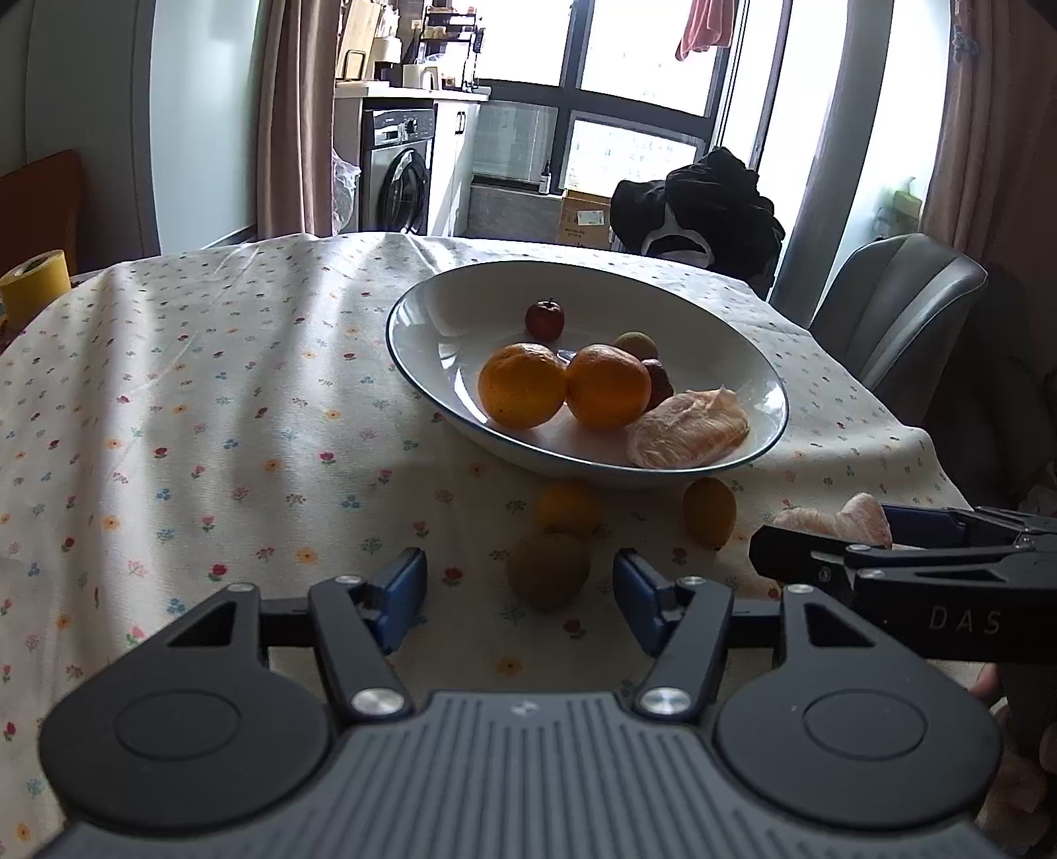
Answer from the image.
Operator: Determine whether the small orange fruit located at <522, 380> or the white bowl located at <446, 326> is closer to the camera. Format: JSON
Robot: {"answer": "small orange fruit"}
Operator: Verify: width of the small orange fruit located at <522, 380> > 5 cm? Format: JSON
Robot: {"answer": false}
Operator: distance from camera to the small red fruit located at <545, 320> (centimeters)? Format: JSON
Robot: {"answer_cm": 29.2}
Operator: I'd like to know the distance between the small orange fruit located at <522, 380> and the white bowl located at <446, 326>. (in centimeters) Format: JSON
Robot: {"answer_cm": 7.9}
